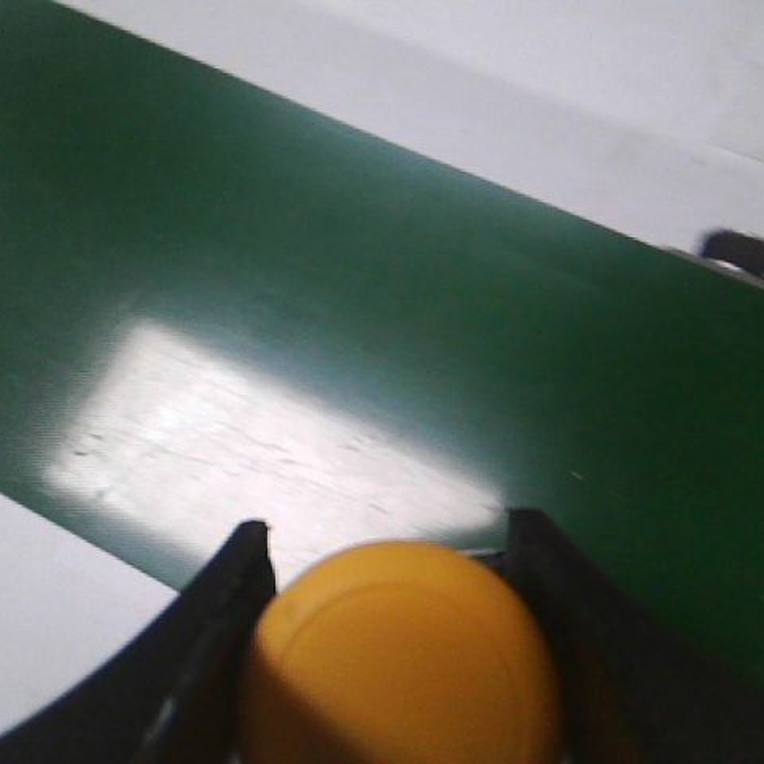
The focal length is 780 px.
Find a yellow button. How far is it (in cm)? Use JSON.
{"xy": [397, 653], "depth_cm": 8.7}
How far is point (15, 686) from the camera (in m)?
0.28
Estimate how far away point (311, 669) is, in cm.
8.7
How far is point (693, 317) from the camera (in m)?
0.22
